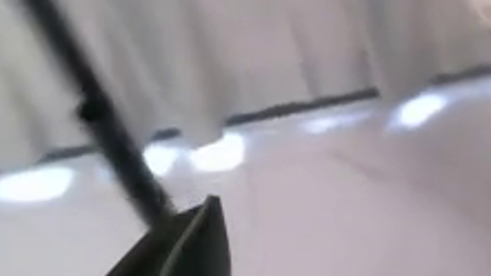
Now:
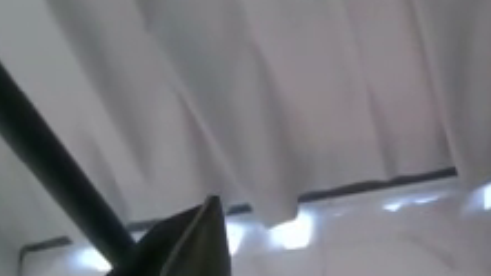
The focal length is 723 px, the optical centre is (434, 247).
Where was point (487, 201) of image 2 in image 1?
[409, 119]
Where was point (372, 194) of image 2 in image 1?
[296, 116]
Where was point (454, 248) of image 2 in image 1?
[378, 162]
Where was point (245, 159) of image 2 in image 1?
[170, 79]
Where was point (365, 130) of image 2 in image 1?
[288, 50]
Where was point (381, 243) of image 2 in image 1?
[307, 161]
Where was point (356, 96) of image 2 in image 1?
[278, 14]
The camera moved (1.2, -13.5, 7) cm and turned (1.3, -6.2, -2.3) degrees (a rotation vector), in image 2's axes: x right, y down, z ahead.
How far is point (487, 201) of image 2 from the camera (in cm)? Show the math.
Match in image 1: (409, 119)
Lens distortion: small
With the camera's turn undone = (409, 119) rotated by (-1.3, 6.2, 2.3) degrees = (492, 136)
Parallax in y = 136 - 201 = -65 px
Pixels from centre = 136 - 247 = -111 px
Depth = (focal length × move down - pixels from centre × move ahead) / parallax = (723 × (-13.5) - (-111) × 7) / (-65) = (-9760.5 - (-777)) / (-65) = -8983.5 / (-65) = 138.2 cm
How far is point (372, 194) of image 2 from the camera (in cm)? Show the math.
Match in image 1: (296, 116)
Lens distortion: small
With the camera's turn undone = (296, 116) rotated by (-1.3, 6.2, 2.3) degrees = (381, 131)
Parallax in y = 131 - 194 = -63 px
Pixels from centre = 131 - 247 = -116 px
Depth = (focal length × move down - pixels from centre × move ahead) / parallax = (723 × (-13.5) - (-116) × 7) / (-63) = (-9760.5 - (-812)) / (-63) = -8948.5 / (-63) = 142.0 cm
